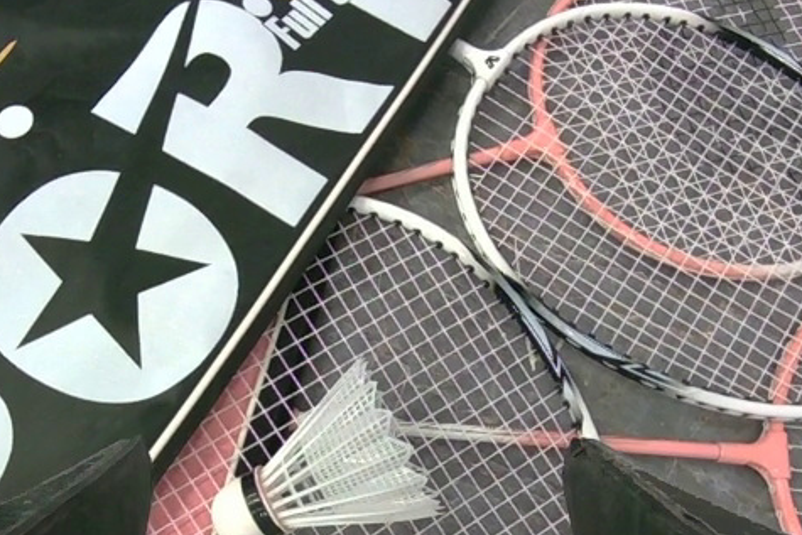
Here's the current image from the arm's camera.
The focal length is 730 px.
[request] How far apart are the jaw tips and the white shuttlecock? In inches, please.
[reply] 4.1 in
